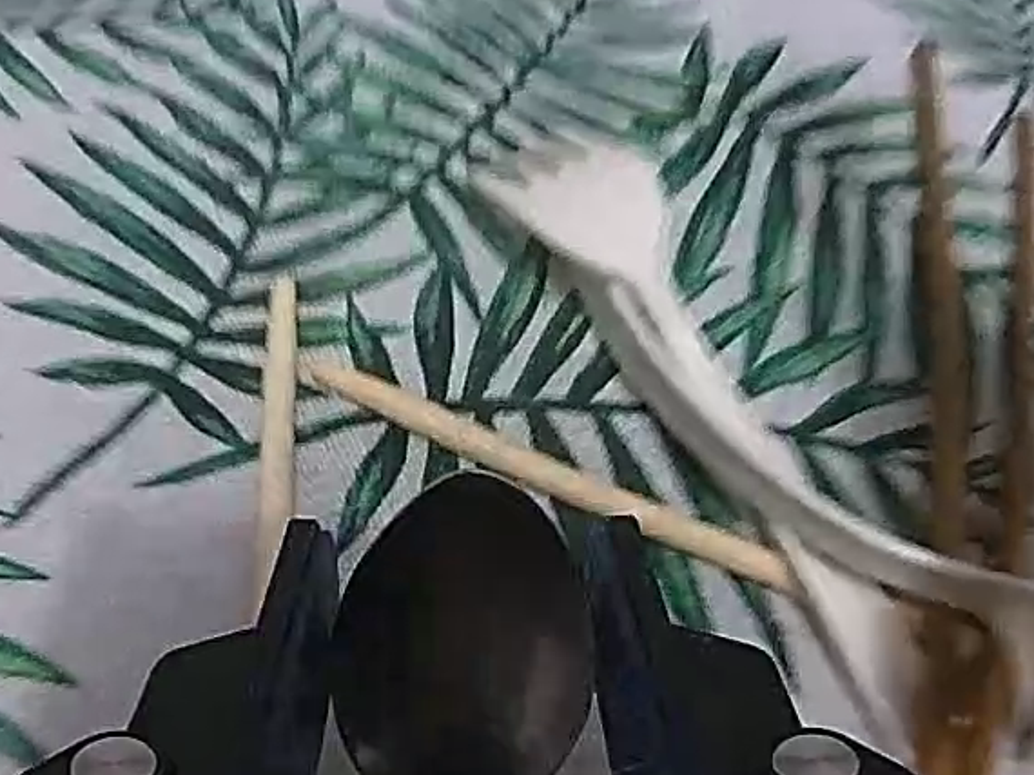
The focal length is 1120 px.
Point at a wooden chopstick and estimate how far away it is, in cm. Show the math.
Position in the image: (332, 380)
Edges: (304, 368), (791, 581)
Size in pixels = √((791 − 304)² + (581 − 368)²) = 532 px
True size ≈ 8.8 cm
Depth = focal length × true size / size in pixels = 1120 × 8.8 / 532 = 18.5 cm
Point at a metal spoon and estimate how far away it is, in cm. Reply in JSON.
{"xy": [463, 625], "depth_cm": 12.2}
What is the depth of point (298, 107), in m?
0.220
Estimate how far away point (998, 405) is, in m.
0.197
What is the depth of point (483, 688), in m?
0.118
